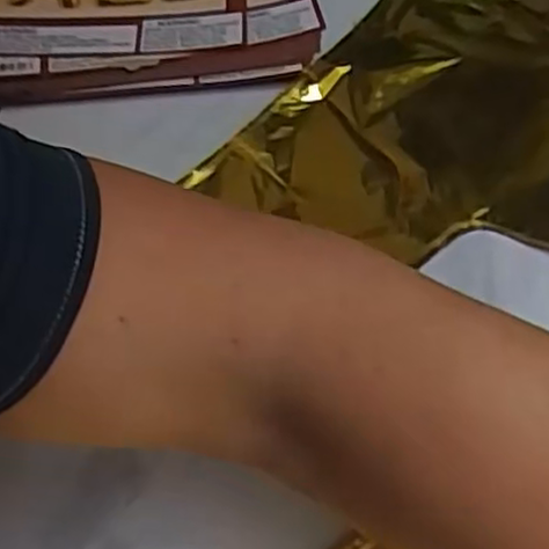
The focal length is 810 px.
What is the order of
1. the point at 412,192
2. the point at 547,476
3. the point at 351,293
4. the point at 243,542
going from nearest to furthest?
the point at 547,476 < the point at 351,293 < the point at 243,542 < the point at 412,192

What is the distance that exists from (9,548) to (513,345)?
0.198 meters

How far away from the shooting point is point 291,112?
425 millimetres

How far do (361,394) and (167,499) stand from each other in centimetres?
13.0

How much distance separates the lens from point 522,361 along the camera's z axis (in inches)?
8.10

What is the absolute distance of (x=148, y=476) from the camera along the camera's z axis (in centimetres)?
30.9

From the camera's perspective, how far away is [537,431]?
0.635ft

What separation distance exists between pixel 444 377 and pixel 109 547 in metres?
0.156

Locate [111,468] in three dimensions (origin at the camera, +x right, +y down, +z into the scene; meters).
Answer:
(-0.062, 0.074, 0.311)

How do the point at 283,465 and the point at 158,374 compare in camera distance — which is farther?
the point at 283,465

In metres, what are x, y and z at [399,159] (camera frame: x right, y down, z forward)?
(0.062, -0.058, 0.407)

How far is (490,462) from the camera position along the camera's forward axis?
0.194 meters

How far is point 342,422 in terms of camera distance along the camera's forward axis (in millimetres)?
203

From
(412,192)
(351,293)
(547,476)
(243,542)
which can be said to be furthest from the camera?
(412,192)

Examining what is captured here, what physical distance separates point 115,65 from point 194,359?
10.77 inches

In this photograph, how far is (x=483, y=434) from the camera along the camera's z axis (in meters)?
0.196

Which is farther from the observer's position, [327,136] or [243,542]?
[327,136]

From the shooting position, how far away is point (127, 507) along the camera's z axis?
30.3cm

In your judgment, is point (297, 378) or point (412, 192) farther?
point (412, 192)

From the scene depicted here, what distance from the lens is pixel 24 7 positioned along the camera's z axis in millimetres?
462

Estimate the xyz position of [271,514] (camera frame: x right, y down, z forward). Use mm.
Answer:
(-1, 87, 300)

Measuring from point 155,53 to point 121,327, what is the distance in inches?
10.77

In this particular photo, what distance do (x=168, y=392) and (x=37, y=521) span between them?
0.415 feet
